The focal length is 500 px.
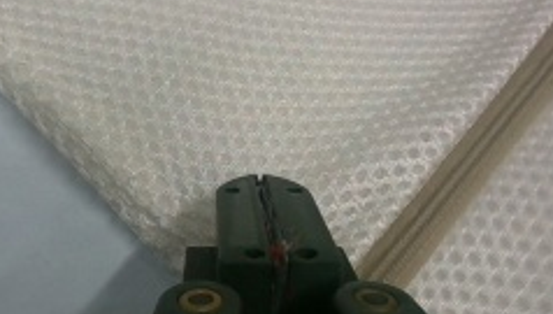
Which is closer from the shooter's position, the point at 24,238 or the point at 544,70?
the point at 24,238

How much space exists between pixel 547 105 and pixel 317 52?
6.2 cm

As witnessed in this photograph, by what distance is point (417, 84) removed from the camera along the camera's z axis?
5.26 inches

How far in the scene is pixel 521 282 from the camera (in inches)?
4.66

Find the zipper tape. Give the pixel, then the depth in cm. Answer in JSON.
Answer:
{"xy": [519, 89], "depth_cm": 14.0}

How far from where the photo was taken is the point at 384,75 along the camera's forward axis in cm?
13.2

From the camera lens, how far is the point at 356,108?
4.97 inches

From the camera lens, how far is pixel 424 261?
11.3 centimetres

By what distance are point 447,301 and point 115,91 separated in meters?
0.09

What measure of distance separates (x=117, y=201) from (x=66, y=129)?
0.063 ft

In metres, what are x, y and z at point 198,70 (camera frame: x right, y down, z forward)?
(-0.018, -0.020, 0.118)

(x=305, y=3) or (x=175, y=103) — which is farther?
(x=305, y=3)

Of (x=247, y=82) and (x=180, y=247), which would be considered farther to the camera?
(x=247, y=82)

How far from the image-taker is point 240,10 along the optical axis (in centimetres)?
12.8

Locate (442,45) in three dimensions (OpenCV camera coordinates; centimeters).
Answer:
(4.3, -2.9, 14.1)

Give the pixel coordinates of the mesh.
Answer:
(207, 66)

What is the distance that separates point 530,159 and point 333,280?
0.269ft

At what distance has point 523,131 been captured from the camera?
136mm

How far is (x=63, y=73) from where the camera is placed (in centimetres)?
10.8
